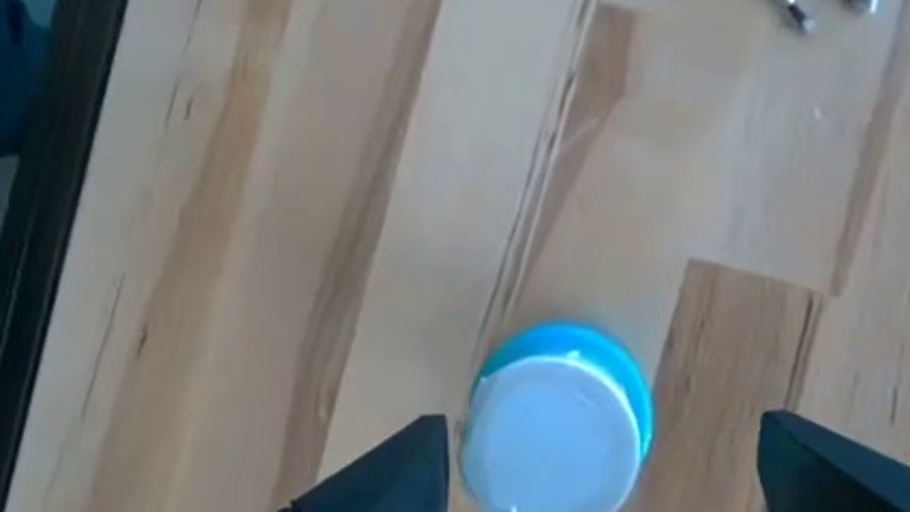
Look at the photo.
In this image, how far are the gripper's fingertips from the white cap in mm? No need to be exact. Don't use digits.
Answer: Fourteen millimetres.
